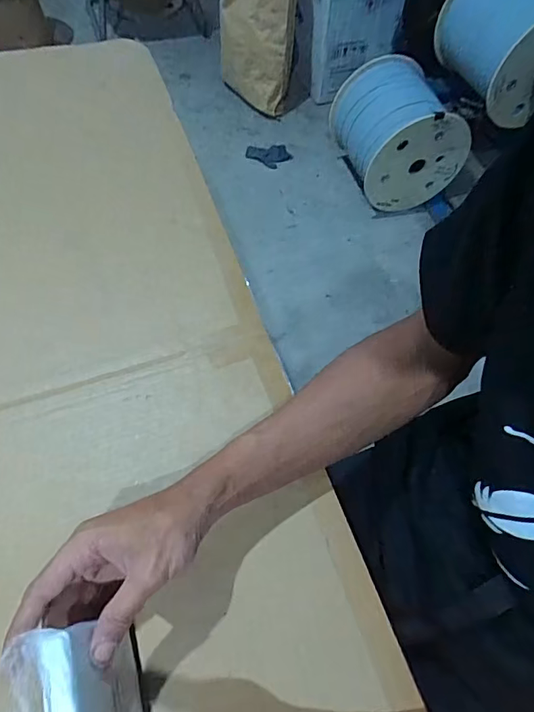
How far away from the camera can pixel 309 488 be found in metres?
0.435

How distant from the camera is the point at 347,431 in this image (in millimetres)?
412

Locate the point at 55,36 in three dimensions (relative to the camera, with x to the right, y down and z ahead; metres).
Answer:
(-0.895, -1.356, 2.036)

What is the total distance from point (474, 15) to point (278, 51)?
65.7 cm

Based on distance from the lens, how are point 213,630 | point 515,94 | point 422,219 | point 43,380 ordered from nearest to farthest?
point 213,630, point 43,380, point 515,94, point 422,219

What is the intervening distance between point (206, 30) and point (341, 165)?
1076 mm

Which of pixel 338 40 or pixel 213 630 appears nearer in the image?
pixel 213 630

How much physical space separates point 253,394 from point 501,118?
54.29 inches

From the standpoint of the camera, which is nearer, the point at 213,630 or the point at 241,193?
the point at 213,630

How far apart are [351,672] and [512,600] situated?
5.52 inches

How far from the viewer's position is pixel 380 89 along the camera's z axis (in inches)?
57.70

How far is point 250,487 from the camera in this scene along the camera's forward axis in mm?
386

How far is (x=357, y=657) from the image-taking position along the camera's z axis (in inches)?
14.77

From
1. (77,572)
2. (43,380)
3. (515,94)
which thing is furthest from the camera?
(515,94)

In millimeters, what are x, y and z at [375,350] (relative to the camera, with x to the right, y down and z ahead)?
(94, -4, 416)

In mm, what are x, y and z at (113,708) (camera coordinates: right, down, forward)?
(-101, 232, 316)

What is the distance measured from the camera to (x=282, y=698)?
36.0 cm

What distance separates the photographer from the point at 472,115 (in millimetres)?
1818

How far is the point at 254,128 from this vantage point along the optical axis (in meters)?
1.778

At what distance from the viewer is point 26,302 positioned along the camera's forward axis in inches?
21.57

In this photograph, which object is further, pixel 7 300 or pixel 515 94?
pixel 515 94

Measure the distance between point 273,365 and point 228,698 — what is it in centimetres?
28.7

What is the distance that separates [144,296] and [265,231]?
1042mm
